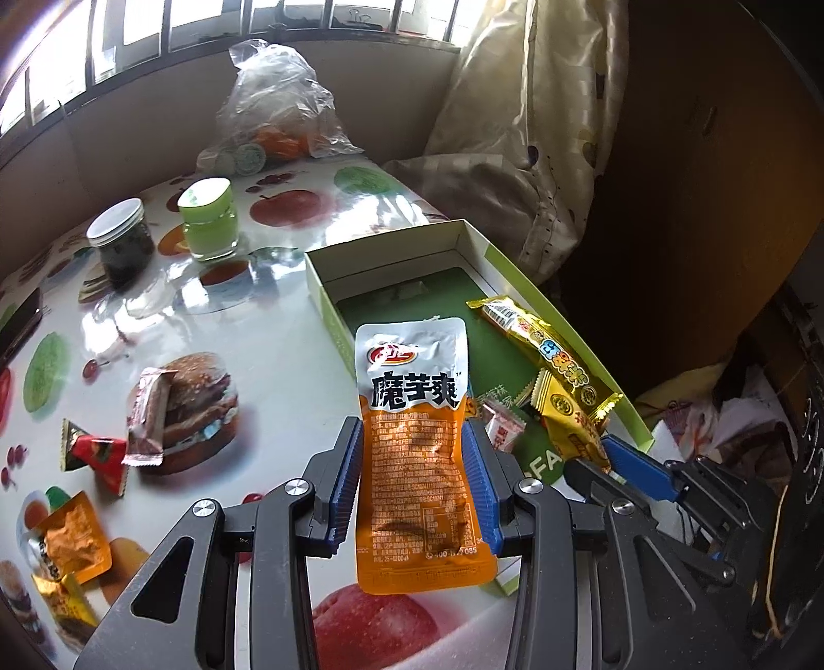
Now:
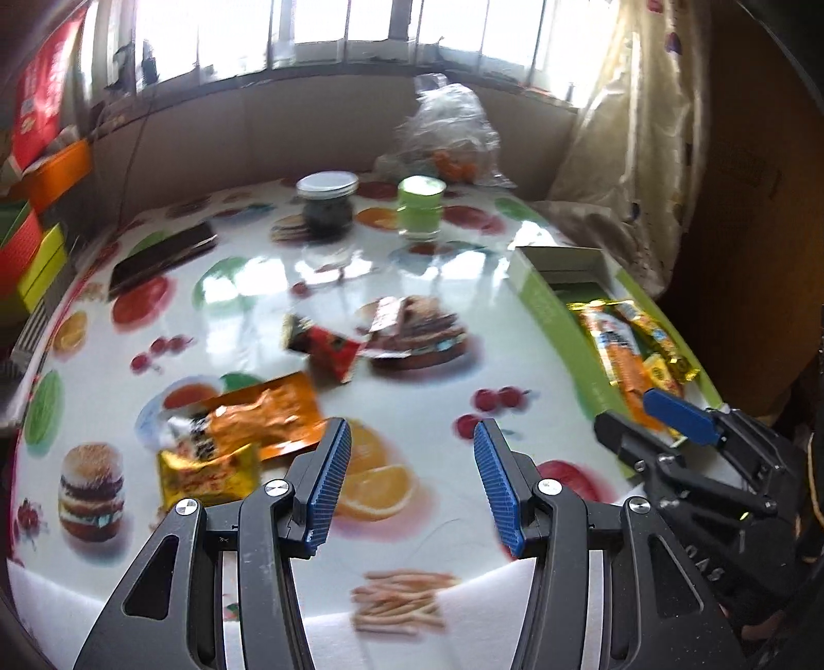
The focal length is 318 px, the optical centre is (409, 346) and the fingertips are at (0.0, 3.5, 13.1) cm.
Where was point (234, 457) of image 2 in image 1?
[63, 585]
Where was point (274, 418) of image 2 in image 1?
[79, 542]
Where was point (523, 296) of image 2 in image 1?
[325, 322]
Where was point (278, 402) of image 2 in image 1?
[77, 525]
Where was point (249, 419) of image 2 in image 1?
[65, 544]
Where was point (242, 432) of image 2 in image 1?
[65, 556]
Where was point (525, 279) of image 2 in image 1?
[320, 298]
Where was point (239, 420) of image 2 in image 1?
[60, 544]
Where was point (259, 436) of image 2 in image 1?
[76, 559]
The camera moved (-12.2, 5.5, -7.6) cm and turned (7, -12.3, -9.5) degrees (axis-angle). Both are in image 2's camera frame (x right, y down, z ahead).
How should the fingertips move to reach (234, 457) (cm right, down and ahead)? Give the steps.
Same point in image 1: (63, 585)
Lens distortion: too large to triangulate
Depth by eye ≈ 15.3 cm
Right of the camera ≈ -10.0 cm
Down from the camera ≈ 6.4 cm
From the fingertips = (right, down, depth) - fingertips = (-10.0, 6.4, 15.3) - (0.0, 3.5, 13.1) = (-10.0, 2.9, 2.2) cm
Between the fingers? no
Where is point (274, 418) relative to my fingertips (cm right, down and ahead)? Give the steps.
Same point in image 1: (79, 542)
Lens distortion: too large to triangulate
Depth by eye ≈ 18.9 cm
Right of the camera ≈ -8.8 cm
Down from the camera ≈ 4.7 cm
From the fingertips = (right, down, depth) - fingertips = (-8.8, 4.7, 18.9) - (0.0, 3.5, 13.1) = (-8.8, 1.2, 5.8) cm
Between the fingers? no
